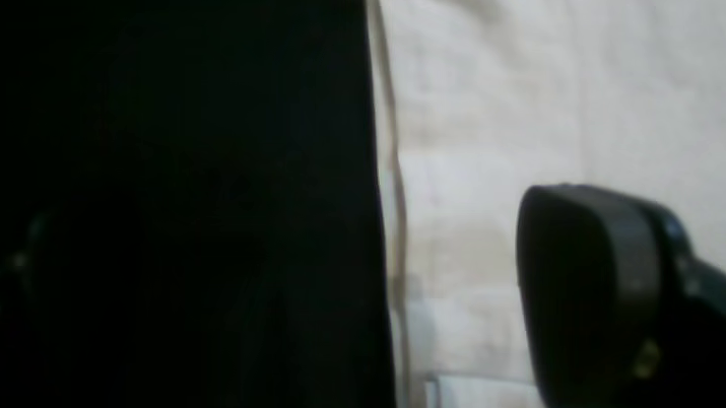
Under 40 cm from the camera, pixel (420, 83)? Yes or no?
Yes
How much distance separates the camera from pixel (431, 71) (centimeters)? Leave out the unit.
18.6
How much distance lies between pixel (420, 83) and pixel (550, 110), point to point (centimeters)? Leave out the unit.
4.2
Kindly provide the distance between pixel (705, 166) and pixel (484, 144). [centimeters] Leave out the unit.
6.9
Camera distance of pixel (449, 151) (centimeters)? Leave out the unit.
18.2
